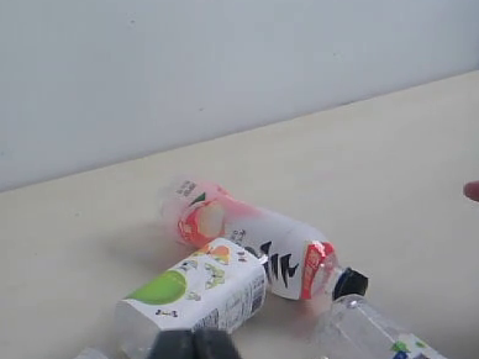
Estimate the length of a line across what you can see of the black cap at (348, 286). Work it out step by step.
Physical span ≈ 2.7 cm
Endpoints: (337, 281), (365, 294)
Span in the image = sqrt((365 - 337)^2 + (294 - 281)^2) = 31 px
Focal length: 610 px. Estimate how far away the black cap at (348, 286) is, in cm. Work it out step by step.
Depth = focal length * physical span / span in the image = 610 * 2.7 / 31 = 53.1 cm
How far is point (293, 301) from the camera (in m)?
0.536
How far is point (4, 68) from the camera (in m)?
0.597
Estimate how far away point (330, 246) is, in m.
0.515
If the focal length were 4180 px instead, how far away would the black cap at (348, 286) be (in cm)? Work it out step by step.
Depth = focal length * physical span / span in the image = 4180 * 2.7 / 31 = 364.1 cm
